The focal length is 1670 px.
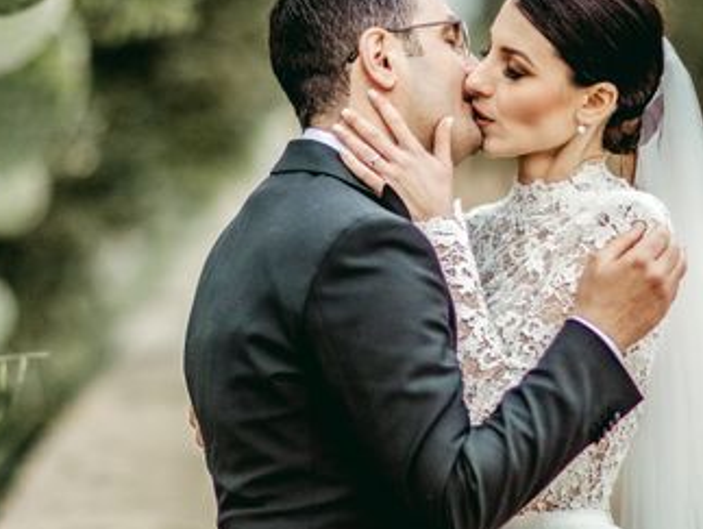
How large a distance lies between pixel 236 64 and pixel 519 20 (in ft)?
30.4

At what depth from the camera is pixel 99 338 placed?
13.8 metres

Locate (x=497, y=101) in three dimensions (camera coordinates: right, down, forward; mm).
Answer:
(258, -290, 3014)

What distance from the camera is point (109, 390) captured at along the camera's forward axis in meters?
11.6

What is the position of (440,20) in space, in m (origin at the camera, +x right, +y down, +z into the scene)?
(0.15, -0.42, 2.90)

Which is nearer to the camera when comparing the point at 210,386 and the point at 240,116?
the point at 210,386

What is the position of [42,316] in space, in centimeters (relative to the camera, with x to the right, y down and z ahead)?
(-210, 35, 1123)

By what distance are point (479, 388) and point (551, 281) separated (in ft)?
0.82

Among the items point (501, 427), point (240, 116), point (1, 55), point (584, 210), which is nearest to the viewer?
point (501, 427)

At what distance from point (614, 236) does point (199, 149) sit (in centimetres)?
1177

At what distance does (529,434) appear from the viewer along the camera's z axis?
2536mm

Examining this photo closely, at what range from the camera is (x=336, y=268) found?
2.52m

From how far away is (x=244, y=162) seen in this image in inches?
808

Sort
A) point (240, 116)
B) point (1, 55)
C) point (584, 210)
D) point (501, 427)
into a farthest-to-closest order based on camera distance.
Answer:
point (240, 116) → point (1, 55) → point (584, 210) → point (501, 427)

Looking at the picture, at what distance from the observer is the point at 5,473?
858cm

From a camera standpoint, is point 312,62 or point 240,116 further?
point 240,116

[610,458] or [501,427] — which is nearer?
[501,427]

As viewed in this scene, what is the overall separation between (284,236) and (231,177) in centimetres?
1877

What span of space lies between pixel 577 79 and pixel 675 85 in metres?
0.39

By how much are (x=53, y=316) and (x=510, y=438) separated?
934cm

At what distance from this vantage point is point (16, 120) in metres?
8.42

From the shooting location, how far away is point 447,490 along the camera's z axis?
8.10 feet

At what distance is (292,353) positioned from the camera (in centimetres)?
261
